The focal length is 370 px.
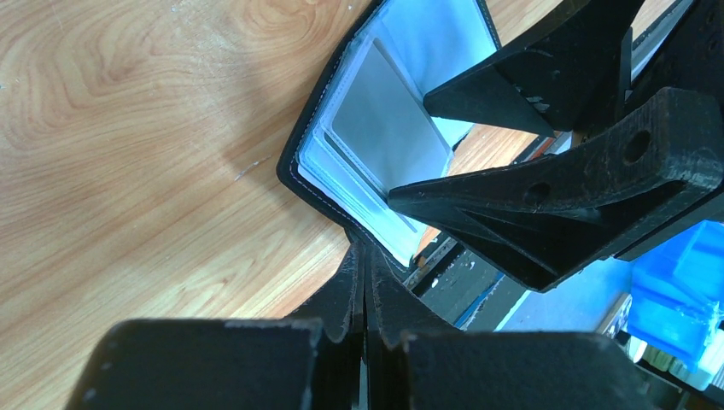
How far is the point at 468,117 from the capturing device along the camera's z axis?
0.648 ft

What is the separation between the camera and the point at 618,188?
0.087 meters

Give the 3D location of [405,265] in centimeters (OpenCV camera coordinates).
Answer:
(2.0, 3.1, 20.3)

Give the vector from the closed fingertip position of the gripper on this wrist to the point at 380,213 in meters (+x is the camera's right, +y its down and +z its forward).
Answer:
(0.007, -0.015, 0.030)

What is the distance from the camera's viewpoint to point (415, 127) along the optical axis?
19.6 centimetres

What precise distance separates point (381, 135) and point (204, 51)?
82mm

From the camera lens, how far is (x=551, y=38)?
14.6 cm

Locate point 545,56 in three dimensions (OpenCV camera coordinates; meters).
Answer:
(0.074, -0.064, 0.154)

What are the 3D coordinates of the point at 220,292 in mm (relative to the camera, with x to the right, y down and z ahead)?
(-68, 38, 168)

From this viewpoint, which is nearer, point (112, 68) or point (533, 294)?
point (112, 68)

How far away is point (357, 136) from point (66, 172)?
10.6cm

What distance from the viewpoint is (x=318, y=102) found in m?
0.151

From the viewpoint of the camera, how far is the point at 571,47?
148 mm

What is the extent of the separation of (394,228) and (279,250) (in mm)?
59

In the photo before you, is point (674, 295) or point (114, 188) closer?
point (114, 188)

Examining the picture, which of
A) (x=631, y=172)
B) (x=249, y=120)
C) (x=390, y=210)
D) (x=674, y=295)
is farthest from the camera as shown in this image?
(x=674, y=295)

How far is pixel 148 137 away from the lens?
0.435 feet

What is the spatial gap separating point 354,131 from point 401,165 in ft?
0.127

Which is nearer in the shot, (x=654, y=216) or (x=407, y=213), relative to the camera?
(x=654, y=216)

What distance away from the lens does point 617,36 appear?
13.9 centimetres

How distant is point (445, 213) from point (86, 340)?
15.0 centimetres

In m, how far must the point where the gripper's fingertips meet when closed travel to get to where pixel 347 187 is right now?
0.030

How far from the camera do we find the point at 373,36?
0.165 m

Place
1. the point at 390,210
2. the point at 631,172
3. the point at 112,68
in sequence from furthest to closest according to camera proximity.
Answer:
1. the point at 390,210
2. the point at 112,68
3. the point at 631,172

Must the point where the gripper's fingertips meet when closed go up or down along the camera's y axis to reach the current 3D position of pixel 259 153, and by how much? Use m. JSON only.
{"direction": "up", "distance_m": 0.041}

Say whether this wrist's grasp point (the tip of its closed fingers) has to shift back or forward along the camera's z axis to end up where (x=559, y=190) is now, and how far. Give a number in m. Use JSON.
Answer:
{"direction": "back", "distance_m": 0.043}
